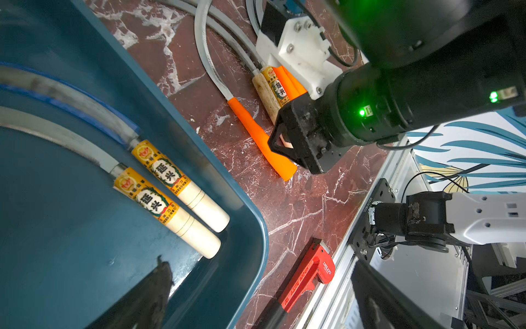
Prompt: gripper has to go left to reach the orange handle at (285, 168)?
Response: No.

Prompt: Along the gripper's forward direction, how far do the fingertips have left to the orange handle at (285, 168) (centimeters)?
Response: ~19.8 cm.

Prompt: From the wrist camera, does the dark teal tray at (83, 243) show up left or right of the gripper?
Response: Left.

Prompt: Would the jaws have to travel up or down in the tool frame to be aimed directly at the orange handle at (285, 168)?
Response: Down.

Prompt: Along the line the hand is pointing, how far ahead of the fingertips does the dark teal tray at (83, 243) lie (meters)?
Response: ~0.059 m.

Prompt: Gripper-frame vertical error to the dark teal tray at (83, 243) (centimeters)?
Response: Down: 5.1 cm.

